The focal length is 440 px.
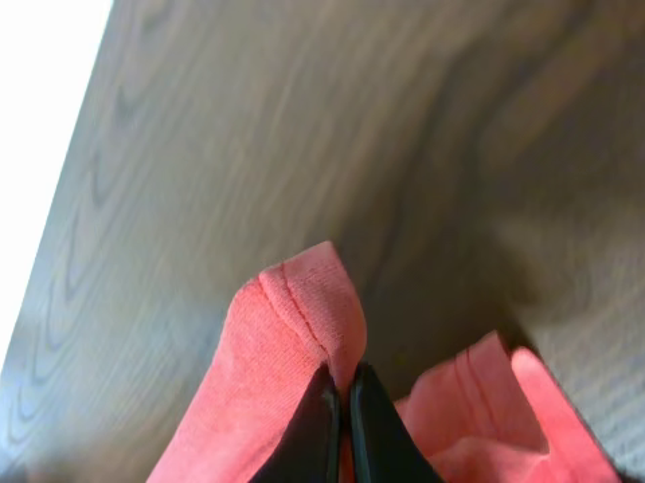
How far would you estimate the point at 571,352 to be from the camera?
0.480ft

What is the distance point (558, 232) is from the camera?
5.80 inches

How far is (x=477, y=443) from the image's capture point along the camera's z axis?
167 mm

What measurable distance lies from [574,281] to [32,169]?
1.716 ft

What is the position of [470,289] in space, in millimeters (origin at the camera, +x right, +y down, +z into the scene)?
(59, 19, 170)

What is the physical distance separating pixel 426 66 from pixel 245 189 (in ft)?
0.432

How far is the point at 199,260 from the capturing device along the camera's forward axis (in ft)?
0.997

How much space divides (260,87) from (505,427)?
21.1cm

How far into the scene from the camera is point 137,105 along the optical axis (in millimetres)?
355

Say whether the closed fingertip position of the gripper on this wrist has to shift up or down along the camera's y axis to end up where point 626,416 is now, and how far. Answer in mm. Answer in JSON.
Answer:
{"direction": "down", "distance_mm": 23}

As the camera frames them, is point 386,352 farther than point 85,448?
No

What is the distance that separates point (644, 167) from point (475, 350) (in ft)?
0.287

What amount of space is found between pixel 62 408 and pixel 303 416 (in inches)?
22.59

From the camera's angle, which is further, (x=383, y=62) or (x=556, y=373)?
(x=383, y=62)

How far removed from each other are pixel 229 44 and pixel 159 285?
18.6 cm

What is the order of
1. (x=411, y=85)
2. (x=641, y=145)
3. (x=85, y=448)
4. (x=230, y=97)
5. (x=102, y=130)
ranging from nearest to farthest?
(x=641, y=145)
(x=411, y=85)
(x=230, y=97)
(x=102, y=130)
(x=85, y=448)

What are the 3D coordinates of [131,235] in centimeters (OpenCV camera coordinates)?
(-16.1, -0.5, 37.6)

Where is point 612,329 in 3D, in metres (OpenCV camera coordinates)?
(0.095, 0.029, 0.138)

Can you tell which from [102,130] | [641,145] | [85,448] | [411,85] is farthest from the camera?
[85,448]

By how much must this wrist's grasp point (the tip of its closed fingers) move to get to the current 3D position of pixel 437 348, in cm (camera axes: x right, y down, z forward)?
(4.4, 1.1, 8.7)

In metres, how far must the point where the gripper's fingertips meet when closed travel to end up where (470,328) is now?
0.094

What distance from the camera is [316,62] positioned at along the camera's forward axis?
22.0cm

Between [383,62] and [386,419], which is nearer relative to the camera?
[386,419]

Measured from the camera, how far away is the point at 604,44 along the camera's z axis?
5.29 inches

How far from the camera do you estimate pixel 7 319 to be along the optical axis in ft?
2.113

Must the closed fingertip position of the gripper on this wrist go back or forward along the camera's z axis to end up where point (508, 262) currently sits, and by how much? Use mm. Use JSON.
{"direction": "forward", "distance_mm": 65}

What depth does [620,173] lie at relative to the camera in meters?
0.134
